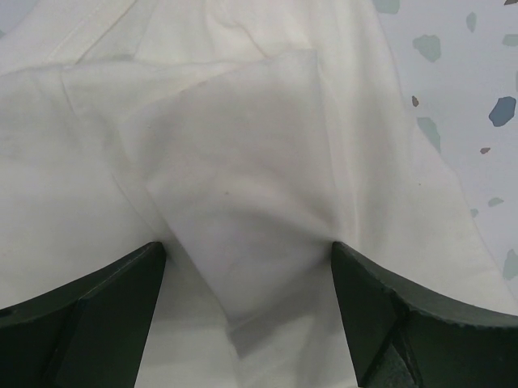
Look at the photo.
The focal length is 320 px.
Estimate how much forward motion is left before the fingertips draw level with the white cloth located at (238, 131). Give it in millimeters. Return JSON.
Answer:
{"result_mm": 33}
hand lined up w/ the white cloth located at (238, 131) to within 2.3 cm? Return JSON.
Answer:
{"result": false}
